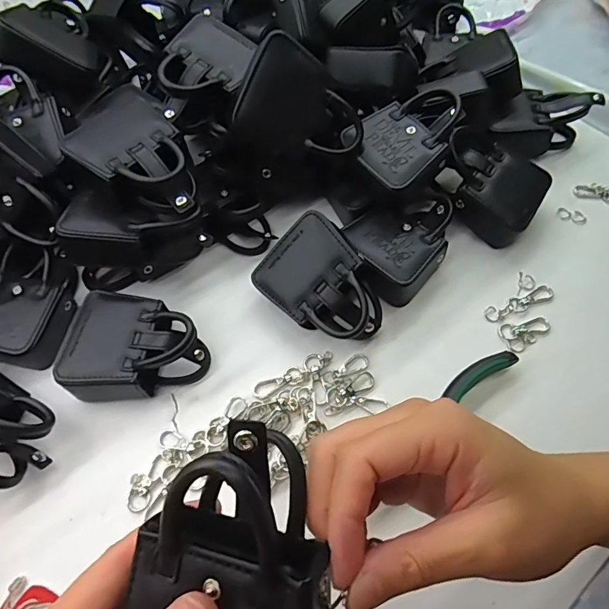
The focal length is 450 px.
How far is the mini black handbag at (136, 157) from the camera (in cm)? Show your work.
Edges: (75, 128), (194, 205)
True size ≈ 10.7 cm
Size in pixels = sqrt((194 - 75)^2 + (205 - 128)^2) = 142 px
Distance = focal length * true size / size in pixels = 450 * 10.7 / 142 = 33.9 cm
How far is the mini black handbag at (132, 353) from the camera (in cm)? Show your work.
Edges: (55, 359), (210, 359)
True size ≈ 11.4 cm
Size in pixels = 210 - 55 = 155 px
Distance = focal length * true size / size in pixels = 450 * 11.4 / 155 = 33.1 cm
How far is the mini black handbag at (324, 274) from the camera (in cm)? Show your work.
Edges: (276, 242), (378, 329)
True size ≈ 10.3 cm
Size in pixels = sqrt((378 - 276)^2 + (329 - 242)^2) = 134 px
Distance = focal length * true size / size in pixels = 450 * 10.3 / 134 = 34.6 cm
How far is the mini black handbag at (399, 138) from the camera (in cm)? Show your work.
Edges: (409, 99), (408, 197)
True size ≈ 8.3 cm
Size in pixels = sqrt((409 - 408)^2 + (197 - 99)^2) = 98 px
Distance = focal length * true size / size in pixels = 450 * 8.3 / 98 = 38.1 cm
